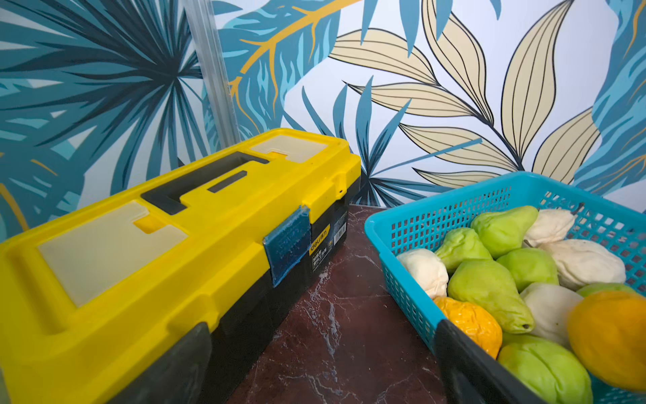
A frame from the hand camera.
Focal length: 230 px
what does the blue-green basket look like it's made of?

plastic

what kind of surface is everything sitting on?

it's a dark reddish-brown surface with a marble-like pattern of pale veins.

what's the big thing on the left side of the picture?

a yellow and black toolbox

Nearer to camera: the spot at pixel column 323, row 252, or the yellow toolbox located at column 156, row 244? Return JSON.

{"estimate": "yellow toolbox located at column 156, row 244"}

